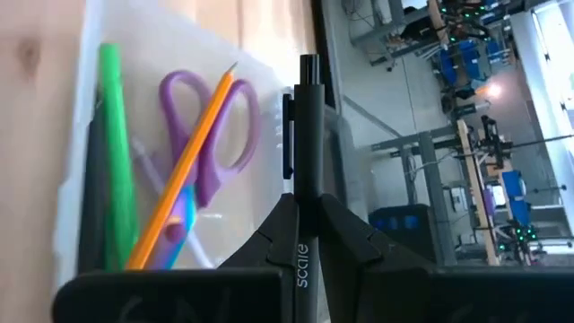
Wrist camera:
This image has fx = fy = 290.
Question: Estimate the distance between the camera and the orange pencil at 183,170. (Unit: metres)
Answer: Roughly 0.15 metres.

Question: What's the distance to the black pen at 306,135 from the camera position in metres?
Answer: Approximately 0.09 metres.

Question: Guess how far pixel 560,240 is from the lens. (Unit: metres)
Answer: Somewhere near 3.25 metres.

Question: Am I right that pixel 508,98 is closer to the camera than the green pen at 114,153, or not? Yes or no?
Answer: no

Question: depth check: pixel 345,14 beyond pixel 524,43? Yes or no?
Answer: no

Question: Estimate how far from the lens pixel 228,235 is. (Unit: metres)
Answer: Approximately 0.19 metres.

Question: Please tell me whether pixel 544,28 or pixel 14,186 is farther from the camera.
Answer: I'd go with pixel 544,28.

